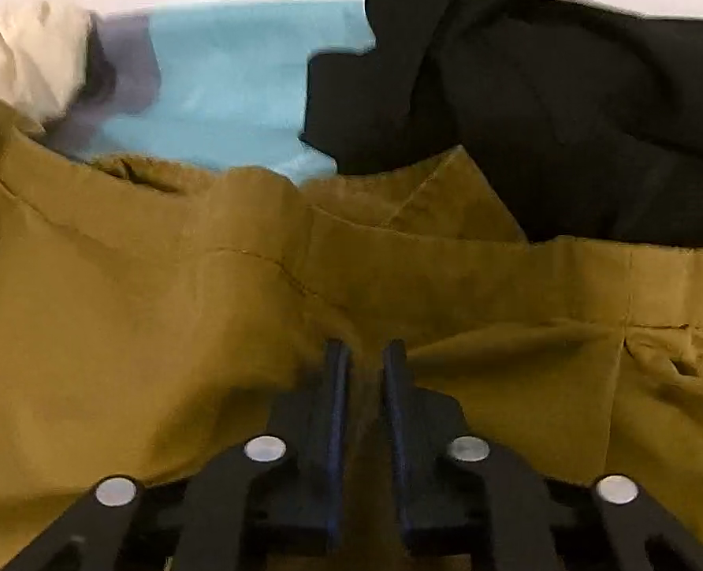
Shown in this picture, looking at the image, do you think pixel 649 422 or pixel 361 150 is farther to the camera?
pixel 361 150

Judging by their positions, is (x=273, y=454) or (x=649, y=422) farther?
(x=649, y=422)

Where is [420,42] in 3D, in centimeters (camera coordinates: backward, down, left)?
(-16.0, -8.7, -2.5)

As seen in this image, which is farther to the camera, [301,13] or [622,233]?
[301,13]

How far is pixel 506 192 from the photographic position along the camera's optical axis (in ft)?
0.518

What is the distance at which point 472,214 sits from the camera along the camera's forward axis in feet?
0.490

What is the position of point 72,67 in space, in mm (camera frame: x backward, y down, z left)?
(-314, -168, 222)

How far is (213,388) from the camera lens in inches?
4.52

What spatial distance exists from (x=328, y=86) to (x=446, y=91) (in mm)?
71

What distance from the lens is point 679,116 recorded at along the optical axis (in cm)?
13.9

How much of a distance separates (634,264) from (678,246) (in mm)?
26

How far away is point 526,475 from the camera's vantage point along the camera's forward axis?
0.071 m

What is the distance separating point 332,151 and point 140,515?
0.174 m

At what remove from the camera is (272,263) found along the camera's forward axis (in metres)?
0.130

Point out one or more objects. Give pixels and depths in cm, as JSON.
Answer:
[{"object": "black garment", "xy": [672, 136], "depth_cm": 13.8}]

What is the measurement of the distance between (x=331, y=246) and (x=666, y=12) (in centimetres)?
22.1

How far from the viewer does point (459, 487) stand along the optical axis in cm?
7.5

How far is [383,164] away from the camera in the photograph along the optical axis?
0.617 feet
